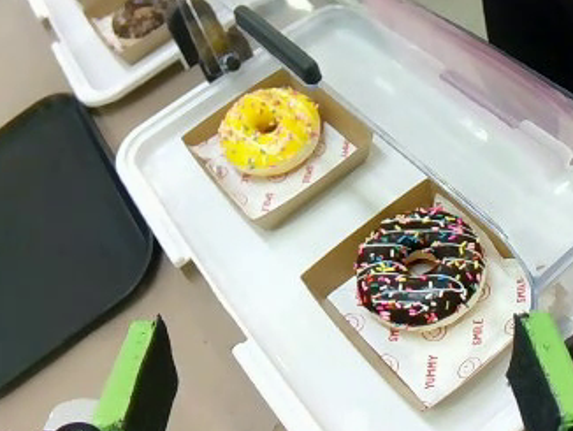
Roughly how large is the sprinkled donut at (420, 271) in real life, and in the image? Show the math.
Actual size ≈ 9.7 cm
Opposite edges: (359, 301), (478, 237)
Size in the image = √((478 − 359)² + (301 − 237)²) = 135 px
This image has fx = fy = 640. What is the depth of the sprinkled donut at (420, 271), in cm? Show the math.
Depth = focal length × actual size ÷ size in the image = 640 × 9.7 ÷ 135 = 46.0 cm
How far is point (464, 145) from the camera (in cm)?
40.1
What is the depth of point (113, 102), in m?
0.696
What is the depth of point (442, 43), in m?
0.453
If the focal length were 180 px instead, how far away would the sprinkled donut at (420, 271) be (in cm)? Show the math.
Depth = focal length × actual size ÷ size in the image = 180 × 9.7 ÷ 135 = 12.9 cm
